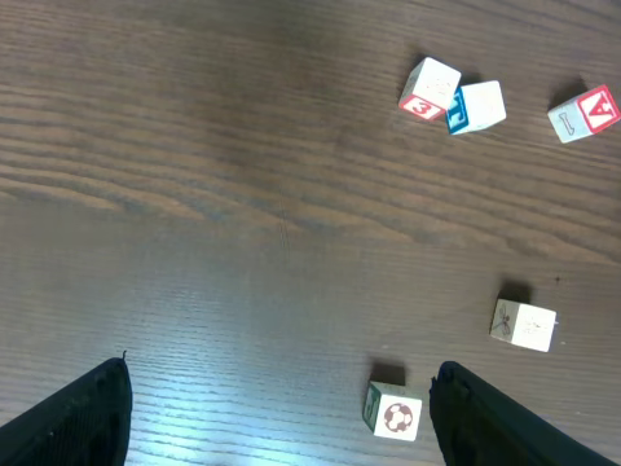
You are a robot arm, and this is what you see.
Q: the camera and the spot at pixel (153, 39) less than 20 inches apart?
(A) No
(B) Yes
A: B
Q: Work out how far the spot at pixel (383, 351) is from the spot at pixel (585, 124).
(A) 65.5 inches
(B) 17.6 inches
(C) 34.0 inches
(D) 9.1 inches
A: D
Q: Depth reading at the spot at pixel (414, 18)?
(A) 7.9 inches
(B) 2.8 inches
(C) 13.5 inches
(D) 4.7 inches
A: C
